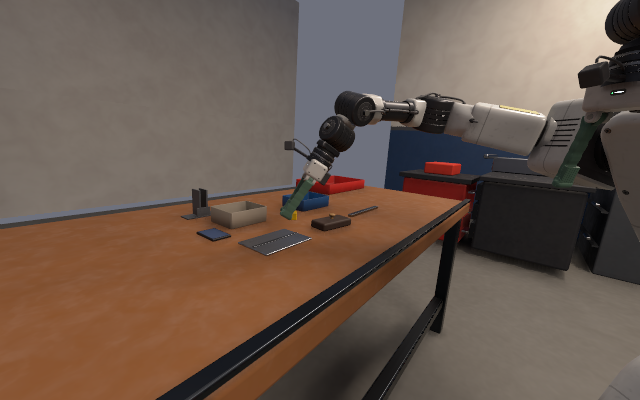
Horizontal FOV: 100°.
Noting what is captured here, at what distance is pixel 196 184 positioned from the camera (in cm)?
521.6

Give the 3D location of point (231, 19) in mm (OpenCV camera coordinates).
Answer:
(-1708, -3483, 5202)

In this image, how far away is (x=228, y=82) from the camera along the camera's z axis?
537.6cm

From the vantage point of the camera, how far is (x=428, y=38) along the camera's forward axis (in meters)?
4.765

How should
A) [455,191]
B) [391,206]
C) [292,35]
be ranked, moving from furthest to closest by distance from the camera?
[292,35]
[455,191]
[391,206]

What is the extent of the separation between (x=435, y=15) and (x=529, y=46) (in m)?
1.588

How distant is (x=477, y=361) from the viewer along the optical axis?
4.923 ft

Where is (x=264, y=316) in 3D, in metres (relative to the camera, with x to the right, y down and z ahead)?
(-0.091, 0.192, 0.444)

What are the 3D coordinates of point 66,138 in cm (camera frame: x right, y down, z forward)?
(-344.0, -83.5, 365.8)

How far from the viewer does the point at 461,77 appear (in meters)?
4.532

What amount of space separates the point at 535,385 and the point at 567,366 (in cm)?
32.0

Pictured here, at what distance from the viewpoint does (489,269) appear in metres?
2.703

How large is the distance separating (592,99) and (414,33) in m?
5.469

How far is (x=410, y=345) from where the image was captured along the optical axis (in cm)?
125.5

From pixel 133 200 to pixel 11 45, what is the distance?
7.479 feet

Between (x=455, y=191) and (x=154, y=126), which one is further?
(x=154, y=126)

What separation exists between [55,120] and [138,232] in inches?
165.38

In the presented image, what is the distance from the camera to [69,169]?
373.6 centimetres

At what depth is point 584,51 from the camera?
142.58 inches

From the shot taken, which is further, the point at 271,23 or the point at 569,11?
the point at 271,23

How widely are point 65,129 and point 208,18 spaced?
298.5 cm

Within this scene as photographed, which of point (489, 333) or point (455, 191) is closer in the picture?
point (489, 333)

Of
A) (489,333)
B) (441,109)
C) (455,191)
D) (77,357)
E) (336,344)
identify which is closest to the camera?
(77,357)
